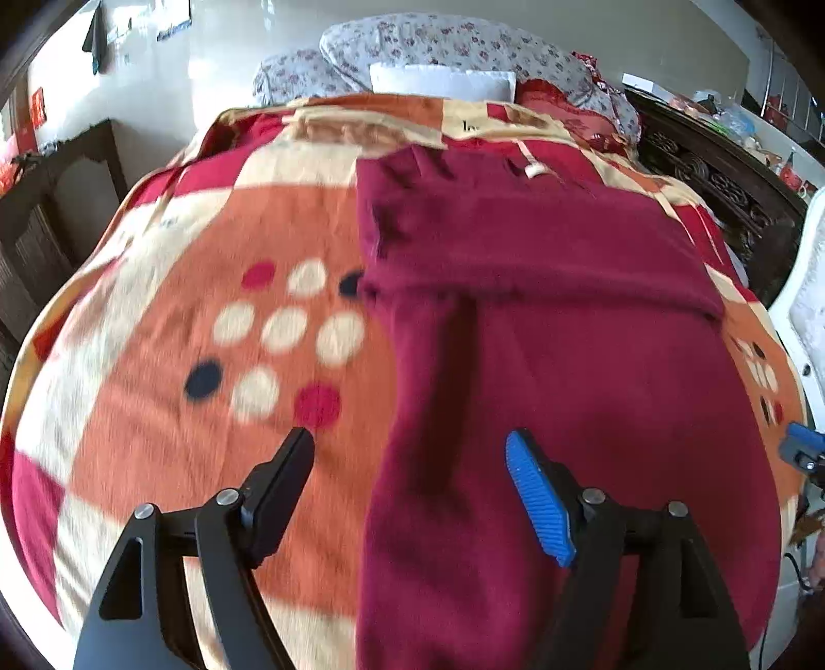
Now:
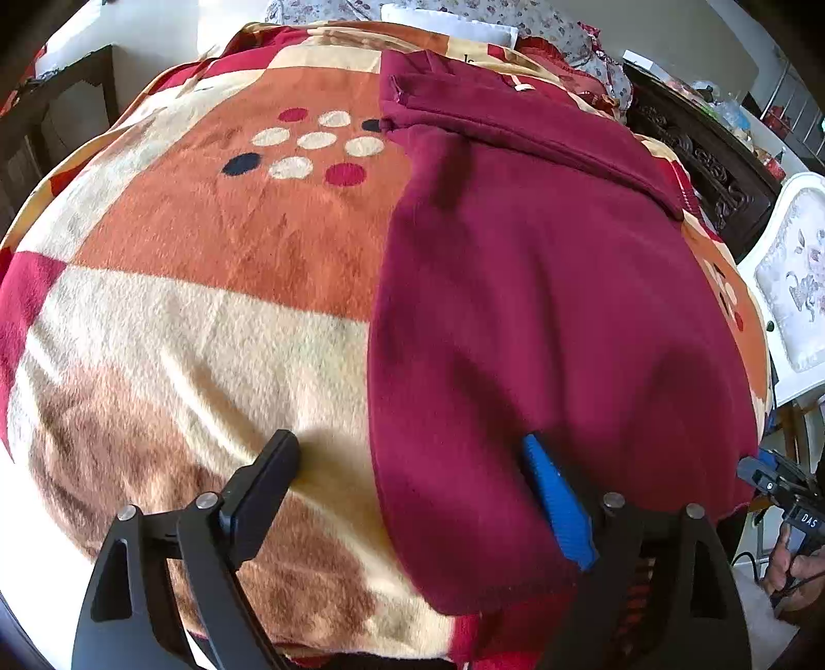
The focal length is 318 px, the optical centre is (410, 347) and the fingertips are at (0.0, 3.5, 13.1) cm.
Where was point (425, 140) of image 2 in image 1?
[412, 333]
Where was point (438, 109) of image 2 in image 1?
[427, 262]
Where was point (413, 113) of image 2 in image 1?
[396, 277]
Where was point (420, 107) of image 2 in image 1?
[404, 263]
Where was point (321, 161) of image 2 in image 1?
[288, 377]
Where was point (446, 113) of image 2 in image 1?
[438, 270]
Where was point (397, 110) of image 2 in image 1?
[376, 270]
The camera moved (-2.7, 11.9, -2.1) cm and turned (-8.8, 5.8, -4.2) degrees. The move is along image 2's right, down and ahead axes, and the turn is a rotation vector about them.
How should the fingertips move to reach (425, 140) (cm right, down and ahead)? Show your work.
In image 1: (412, 333)
Lens distortion: too large to triangulate
Estimated depth ≈ 20.3 cm
Right of the camera ≈ 1.1 cm
Down from the camera ≈ -15.6 cm
From the fingertips = (right, down, depth) - fingertips = (1.1, -15.6, 20.3) - (0.0, 3.5, 13.1) = (1.1, -19.1, 7.2) cm
Between the fingers? no
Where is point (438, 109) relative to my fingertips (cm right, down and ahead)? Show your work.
In image 1: (427, 262)
Lens distortion: too large to triangulate
Estimated depth ≈ 21.8 cm
Right of the camera ≈ 2.4 cm
Down from the camera ≈ -20.7 cm
From the fingertips = (right, down, depth) - fingertips = (2.4, -20.7, 21.8) - (0.0, 3.5, 13.1) = (2.4, -24.2, 8.7) cm
Between the fingers? no
